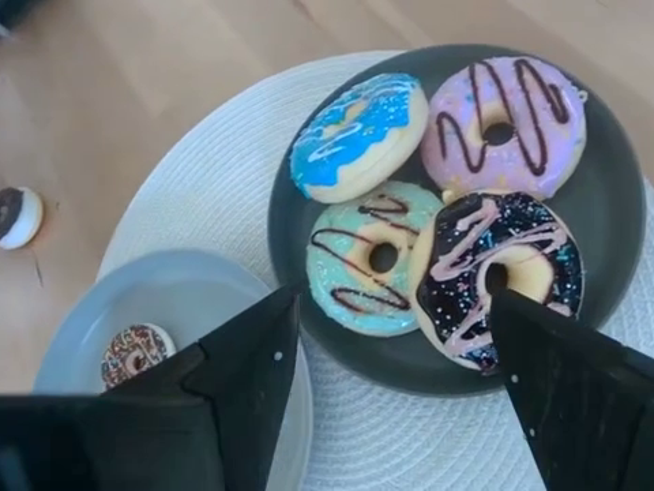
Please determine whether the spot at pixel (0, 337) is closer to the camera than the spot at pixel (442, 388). no
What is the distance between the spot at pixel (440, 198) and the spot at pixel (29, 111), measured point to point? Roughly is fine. roughly 0.39 m
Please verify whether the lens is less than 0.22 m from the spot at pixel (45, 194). no
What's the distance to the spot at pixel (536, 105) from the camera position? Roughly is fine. roughly 0.22 m
